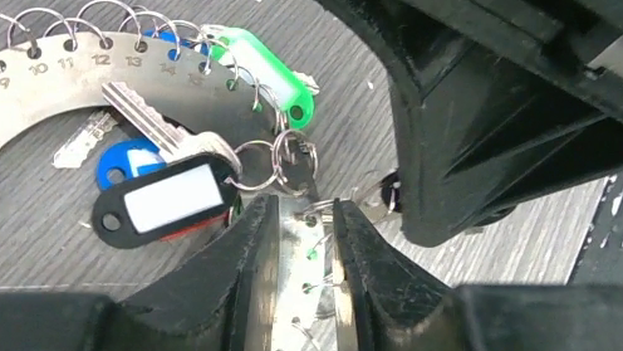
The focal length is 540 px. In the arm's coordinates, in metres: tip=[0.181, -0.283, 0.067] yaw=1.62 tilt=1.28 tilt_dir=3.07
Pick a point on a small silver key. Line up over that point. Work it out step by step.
Small silver key: pixel (177, 144)
Going straight down, the gripper lands at: (252, 245)
Error right in the picture ≈ -0.032 m
Error up in the picture ≈ 0.029 m
Picture right, in the arm's axes = (cos(yaw), sin(yaw)) = (cos(1.62), sin(1.62)) = (-0.049, 0.999)
Picture up, in the arm's axes = (-sin(yaw), cos(yaw)) = (-0.999, -0.049)
Move = error right × picture right + error up × picture up = -0.032 × (-0.049, 0.999) + 0.029 × (-0.999, -0.049) = (-0.027, -0.033) m
Goal = tip + move = (0.181, -0.283) + (-0.027, -0.033) = (0.154, -0.316) m
Distance to move = √((-0.027)² + (-0.033)²) = 0.043 m
Lined up already (within 0.02 m)? 0.043 ≥ 0.02, so no
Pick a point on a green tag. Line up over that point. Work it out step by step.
Green tag: pixel (248, 49)
Going straight down, the gripper lands at: (252, 245)
Error right in the picture ≈ -0.008 m
Error up in the picture ≈ 0.072 m
Picture right, in the arm's axes = (cos(yaw), sin(yaw)) = (cos(1.62), sin(1.62)) = (-0.049, 0.999)
Picture up, in the arm's axes = (-sin(yaw), cos(yaw)) = (-0.999, -0.049)
Move = error right × picture right + error up × picture up = -0.008 × (-0.049, 0.999) + 0.072 × (-0.999, -0.049) = (-0.072, -0.012) m
Goal = tip + move = (0.181, -0.283) + (-0.072, -0.012) = (0.109, -0.295) m
Distance to move = √((-0.072)² + (-0.012)²) = 0.073 m
Lined up already (within 0.02 m)? 0.073 ≥ 0.02, so no
